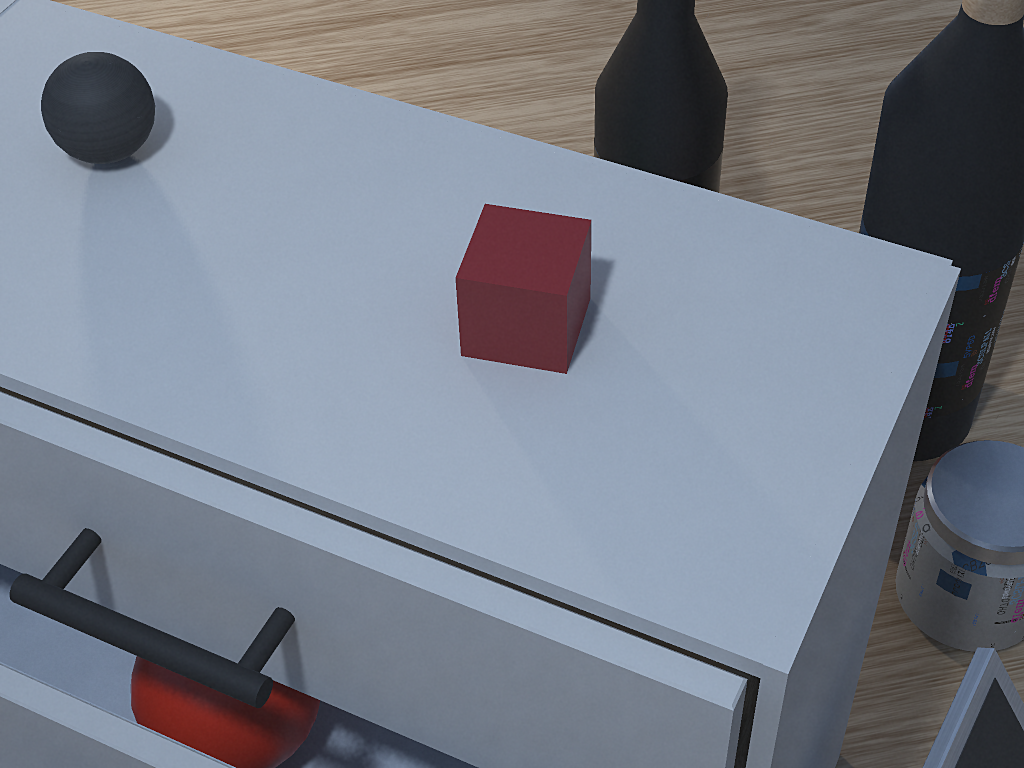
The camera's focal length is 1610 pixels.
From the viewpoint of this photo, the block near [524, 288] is 529 millimeters away.
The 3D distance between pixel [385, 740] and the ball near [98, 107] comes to 301 millimeters.
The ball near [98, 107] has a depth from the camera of 604 millimeters.
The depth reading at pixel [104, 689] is 737 millimeters.
